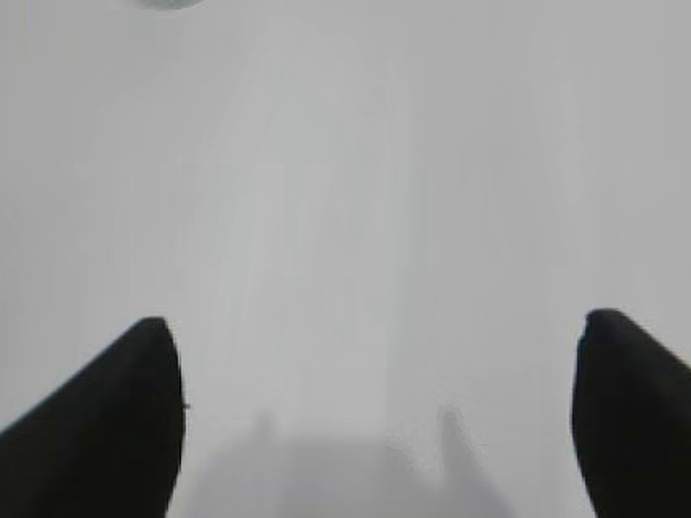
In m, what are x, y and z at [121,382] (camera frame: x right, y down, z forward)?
(-0.027, 0.015, 0.099)

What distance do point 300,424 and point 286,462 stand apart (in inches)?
0.58

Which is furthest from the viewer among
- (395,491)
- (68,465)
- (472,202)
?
(472,202)

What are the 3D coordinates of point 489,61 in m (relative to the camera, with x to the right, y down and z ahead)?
(0.072, -0.099, 0.387)

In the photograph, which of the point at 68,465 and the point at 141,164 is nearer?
the point at 68,465

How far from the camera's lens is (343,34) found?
400mm

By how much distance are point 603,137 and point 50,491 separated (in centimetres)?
32.7

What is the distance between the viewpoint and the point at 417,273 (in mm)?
327

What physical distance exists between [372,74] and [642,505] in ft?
1.03

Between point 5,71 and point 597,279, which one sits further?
point 5,71

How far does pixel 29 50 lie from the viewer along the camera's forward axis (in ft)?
1.31

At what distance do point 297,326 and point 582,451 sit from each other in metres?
0.21

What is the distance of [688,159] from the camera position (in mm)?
352

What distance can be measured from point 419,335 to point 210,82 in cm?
16.8

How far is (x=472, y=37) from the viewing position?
0.40 meters

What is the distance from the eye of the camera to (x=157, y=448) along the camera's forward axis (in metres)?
0.11

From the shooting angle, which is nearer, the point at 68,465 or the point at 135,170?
the point at 68,465

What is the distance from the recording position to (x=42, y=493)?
0.08 m

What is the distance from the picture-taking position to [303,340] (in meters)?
0.31

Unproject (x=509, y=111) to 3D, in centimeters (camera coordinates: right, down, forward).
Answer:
(7.8, -7.1, 37.0)

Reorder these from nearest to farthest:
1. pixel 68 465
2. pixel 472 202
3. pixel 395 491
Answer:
pixel 68 465
pixel 395 491
pixel 472 202

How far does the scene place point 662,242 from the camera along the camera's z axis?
1.082 feet

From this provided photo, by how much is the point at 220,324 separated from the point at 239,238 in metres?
0.04
